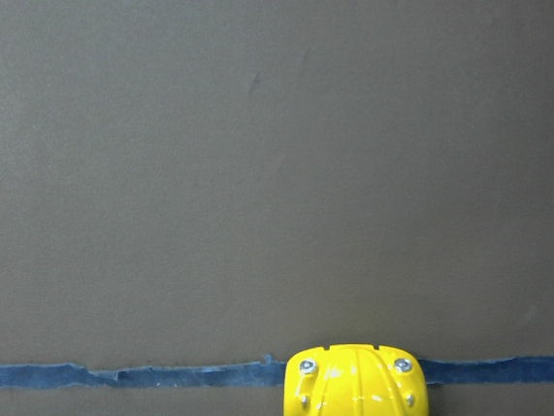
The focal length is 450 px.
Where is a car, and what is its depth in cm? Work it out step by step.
Position in the image: (356, 403)
Edge pixels: (283, 405), (428, 405)
Size in pixels = 428 - 283 = 145 px
Physical size ≈ 4.6 cm
Distance = focal length * physical size / size in pixels = 450 * 4.6 / 145 = 14.3 cm
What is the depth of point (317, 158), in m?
0.17
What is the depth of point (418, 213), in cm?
16.8
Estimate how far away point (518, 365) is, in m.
0.17
